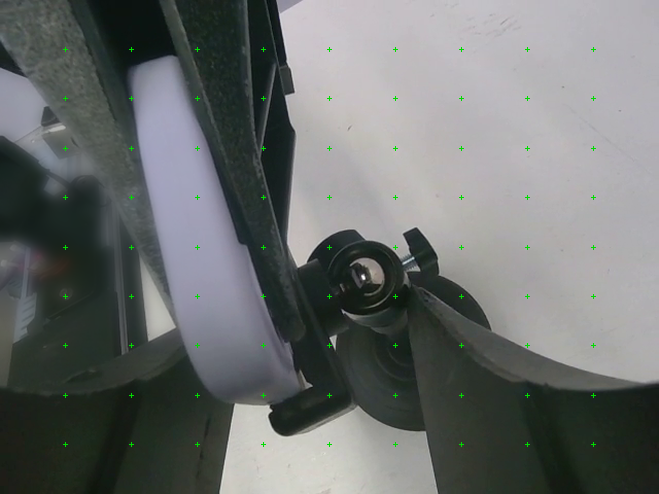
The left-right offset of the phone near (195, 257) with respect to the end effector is 21 millimetres to the left.
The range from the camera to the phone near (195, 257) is 65 millimetres.
